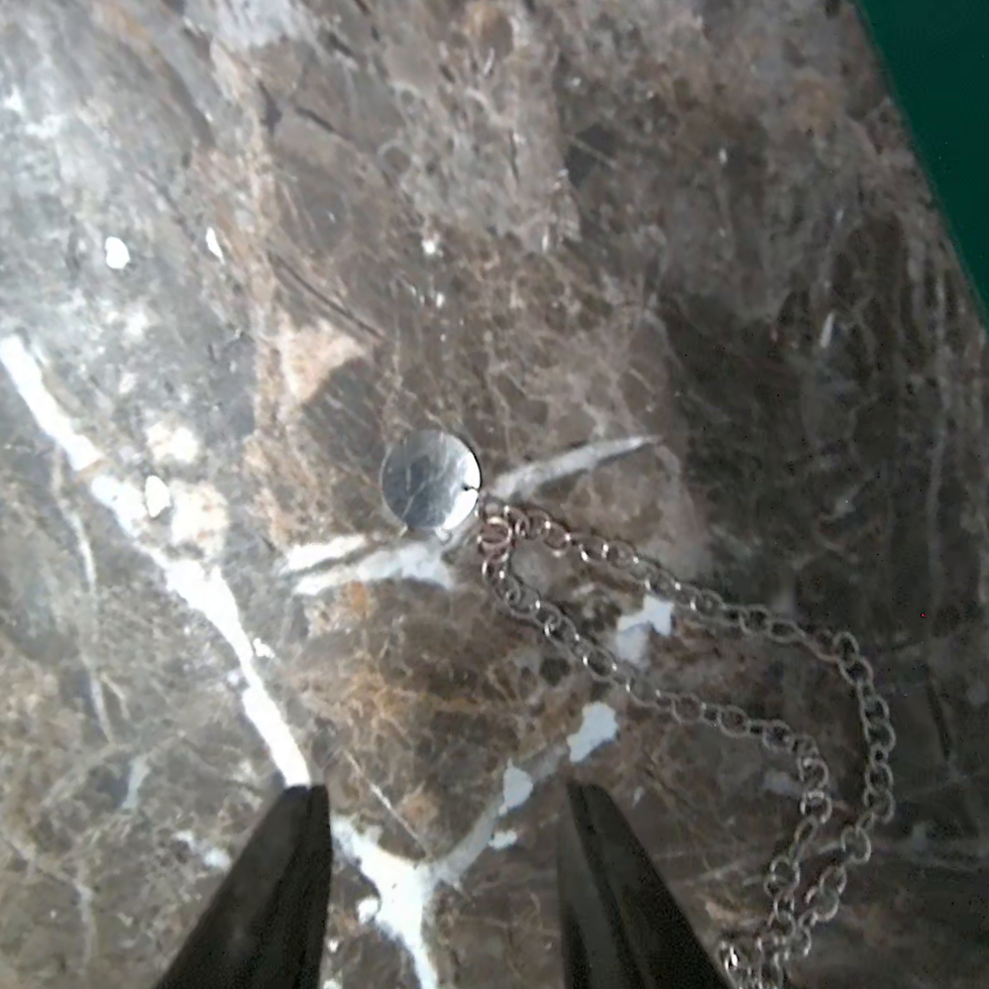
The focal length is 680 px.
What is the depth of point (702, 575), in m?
0.13
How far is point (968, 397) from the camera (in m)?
0.13
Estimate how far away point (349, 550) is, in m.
0.13
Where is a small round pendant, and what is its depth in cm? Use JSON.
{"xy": [433, 479], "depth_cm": 12.5}
